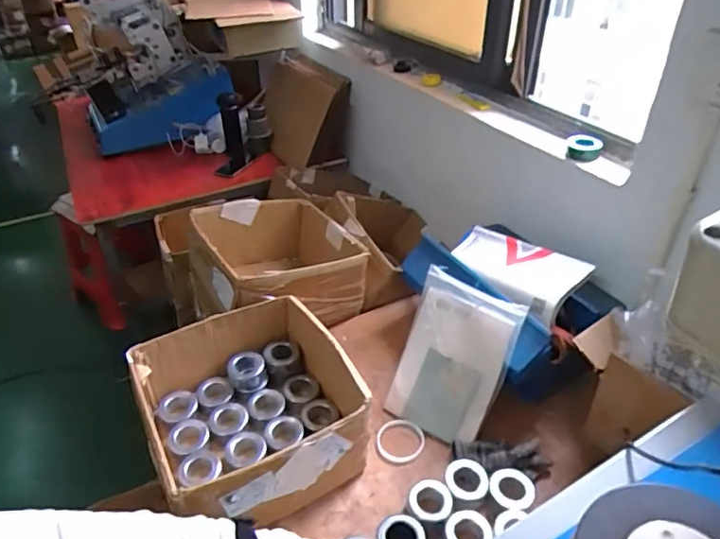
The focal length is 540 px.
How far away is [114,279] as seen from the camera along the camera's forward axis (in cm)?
187.1

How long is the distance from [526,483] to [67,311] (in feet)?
6.654

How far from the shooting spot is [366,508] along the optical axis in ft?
2.894

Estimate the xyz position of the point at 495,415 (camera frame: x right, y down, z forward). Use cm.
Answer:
(25.9, 28.1, 106.0)

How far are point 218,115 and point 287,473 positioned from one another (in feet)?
3.994

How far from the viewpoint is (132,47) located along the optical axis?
1601 millimetres

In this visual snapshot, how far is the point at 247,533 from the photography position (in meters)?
0.435

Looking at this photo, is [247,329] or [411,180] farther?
[411,180]

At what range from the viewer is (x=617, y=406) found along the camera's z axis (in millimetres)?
882

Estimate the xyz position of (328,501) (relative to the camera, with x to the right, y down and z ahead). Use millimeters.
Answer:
(-52, 383, 897)

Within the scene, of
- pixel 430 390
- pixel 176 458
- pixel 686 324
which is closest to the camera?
pixel 686 324

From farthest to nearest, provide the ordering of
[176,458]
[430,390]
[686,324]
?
[430,390]
[176,458]
[686,324]

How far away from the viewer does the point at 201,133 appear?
172.7cm

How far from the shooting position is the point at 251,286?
3.372ft

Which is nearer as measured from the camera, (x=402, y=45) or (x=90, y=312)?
(x=402, y=45)

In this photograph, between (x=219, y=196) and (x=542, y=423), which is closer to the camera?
(x=542, y=423)

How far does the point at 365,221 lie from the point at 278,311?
62.6 centimetres

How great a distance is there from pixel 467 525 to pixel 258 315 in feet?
1.630

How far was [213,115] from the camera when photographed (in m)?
1.673

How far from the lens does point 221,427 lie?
0.941 meters

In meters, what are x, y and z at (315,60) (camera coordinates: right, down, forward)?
(-0.141, -0.657, 1.681)

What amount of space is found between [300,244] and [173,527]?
37.93 inches

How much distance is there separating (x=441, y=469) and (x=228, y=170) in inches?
45.48
